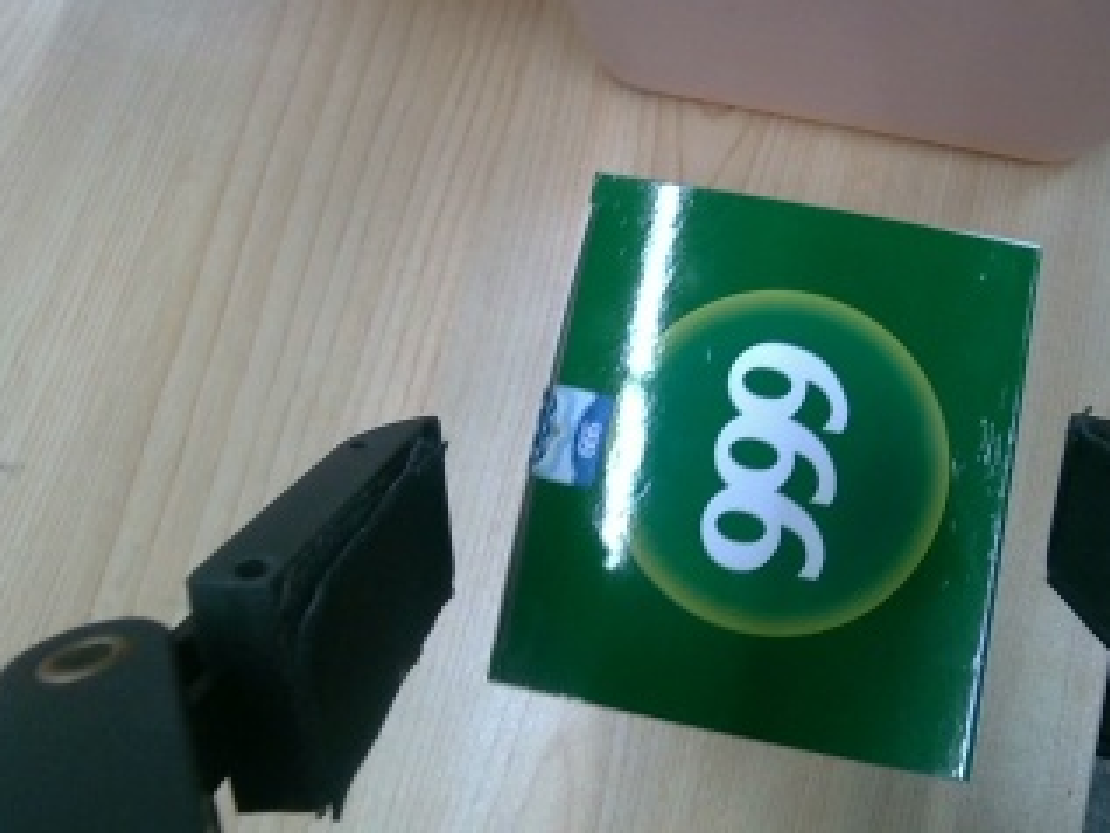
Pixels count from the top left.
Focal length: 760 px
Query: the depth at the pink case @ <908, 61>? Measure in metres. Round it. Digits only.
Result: 0.17
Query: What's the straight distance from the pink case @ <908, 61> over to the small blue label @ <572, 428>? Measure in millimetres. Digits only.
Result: 119
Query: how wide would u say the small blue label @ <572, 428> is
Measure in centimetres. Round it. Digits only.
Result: 1
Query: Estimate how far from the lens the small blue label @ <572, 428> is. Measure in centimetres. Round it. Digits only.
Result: 12
